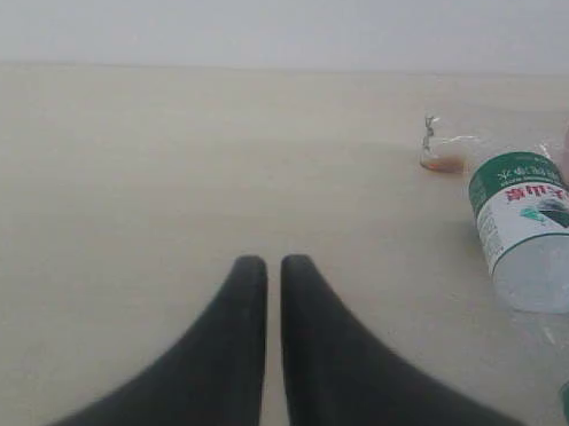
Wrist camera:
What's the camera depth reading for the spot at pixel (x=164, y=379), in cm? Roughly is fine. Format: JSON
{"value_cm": 7}
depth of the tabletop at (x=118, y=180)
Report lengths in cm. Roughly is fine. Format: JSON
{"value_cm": 48}
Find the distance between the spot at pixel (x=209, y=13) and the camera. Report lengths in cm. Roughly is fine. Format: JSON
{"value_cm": 63}
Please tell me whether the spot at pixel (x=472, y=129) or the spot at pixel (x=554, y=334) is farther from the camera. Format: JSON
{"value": "spot at pixel (x=472, y=129)"}
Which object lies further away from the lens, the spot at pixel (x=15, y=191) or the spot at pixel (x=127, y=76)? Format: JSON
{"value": "spot at pixel (x=127, y=76)"}
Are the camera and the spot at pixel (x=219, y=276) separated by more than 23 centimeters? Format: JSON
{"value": true}
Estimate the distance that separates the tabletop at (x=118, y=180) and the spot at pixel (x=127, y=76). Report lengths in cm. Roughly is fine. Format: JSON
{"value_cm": 22}
